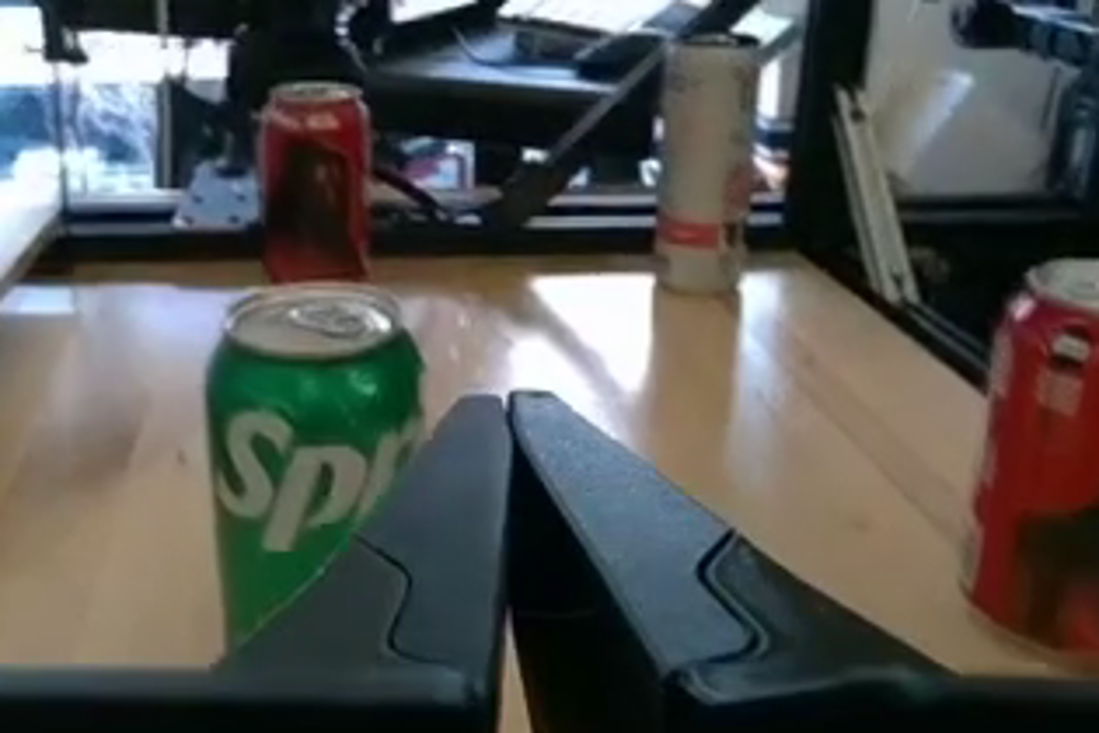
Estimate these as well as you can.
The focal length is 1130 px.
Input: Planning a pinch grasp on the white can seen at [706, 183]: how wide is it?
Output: 54 mm.
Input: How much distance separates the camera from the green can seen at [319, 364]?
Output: 274 mm.
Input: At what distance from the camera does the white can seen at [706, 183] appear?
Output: 684 mm.
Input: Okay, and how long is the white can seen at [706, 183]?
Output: 154 mm.
